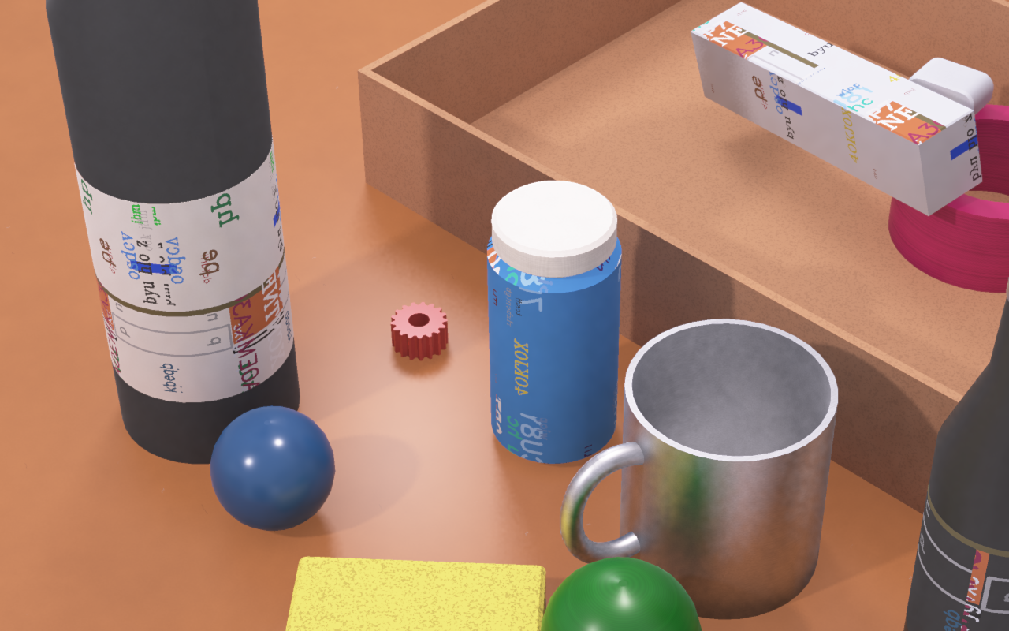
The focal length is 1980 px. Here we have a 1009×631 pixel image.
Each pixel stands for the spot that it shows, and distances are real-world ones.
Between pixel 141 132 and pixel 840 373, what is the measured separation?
33.4 centimetres

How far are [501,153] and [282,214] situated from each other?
0.150 meters

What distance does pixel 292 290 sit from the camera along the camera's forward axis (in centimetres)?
105.0

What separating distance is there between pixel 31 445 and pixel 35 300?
11.3cm

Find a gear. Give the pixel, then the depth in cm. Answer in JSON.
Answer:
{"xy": [419, 331], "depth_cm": 99.9}

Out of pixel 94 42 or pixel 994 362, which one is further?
pixel 94 42

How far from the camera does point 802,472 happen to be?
2.705ft

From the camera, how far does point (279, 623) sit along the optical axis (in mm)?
871

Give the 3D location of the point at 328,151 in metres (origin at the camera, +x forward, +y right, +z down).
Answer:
(1.148, -0.102, -0.095)

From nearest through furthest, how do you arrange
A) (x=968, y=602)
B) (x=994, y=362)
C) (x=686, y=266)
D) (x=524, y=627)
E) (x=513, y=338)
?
1. (x=994, y=362)
2. (x=968, y=602)
3. (x=524, y=627)
4. (x=513, y=338)
5. (x=686, y=266)

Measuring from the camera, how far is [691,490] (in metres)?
0.824

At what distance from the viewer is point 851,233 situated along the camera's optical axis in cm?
107.6

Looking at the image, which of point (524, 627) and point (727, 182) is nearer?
point (524, 627)

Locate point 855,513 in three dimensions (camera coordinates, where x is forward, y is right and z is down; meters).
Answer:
(0.918, 0.163, 0.092)

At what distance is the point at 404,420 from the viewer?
97.1cm

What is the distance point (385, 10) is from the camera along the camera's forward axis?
4.154ft

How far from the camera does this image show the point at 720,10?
125.5 cm

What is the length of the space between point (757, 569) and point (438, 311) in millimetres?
241

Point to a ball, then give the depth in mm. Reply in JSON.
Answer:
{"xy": [272, 468], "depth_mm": 878}
